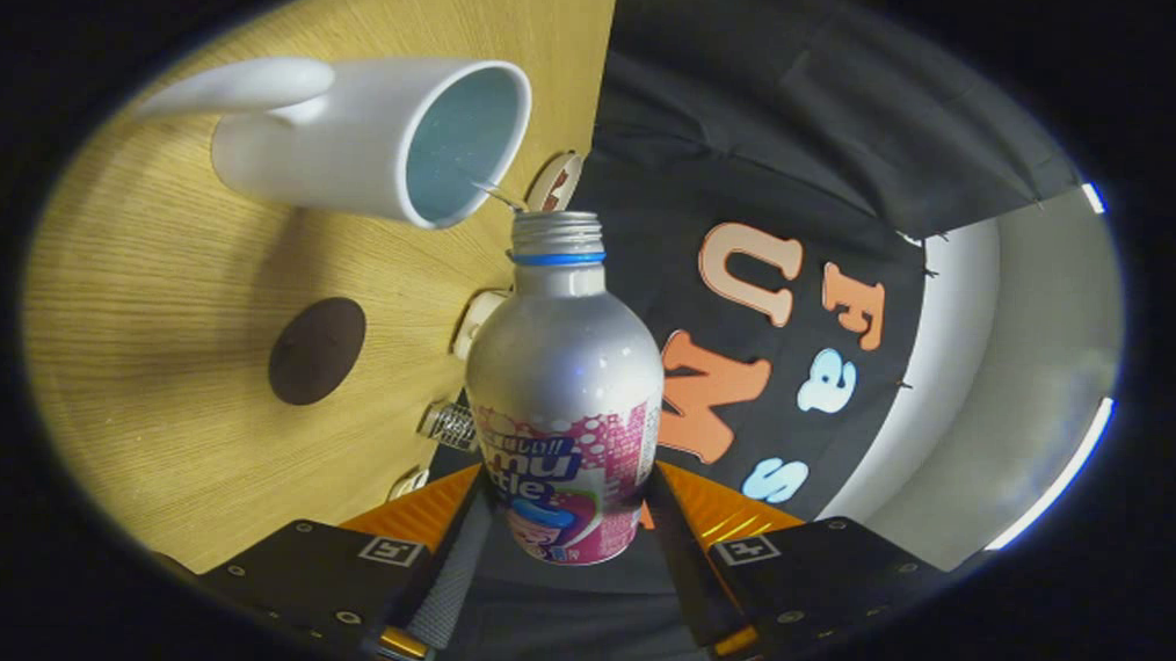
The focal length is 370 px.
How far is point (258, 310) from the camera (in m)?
0.175
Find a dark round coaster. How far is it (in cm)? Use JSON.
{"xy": [317, 350], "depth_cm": 25.5}
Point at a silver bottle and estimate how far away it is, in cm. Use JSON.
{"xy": [563, 389], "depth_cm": 10.4}
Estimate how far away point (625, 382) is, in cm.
10.8
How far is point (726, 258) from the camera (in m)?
0.796
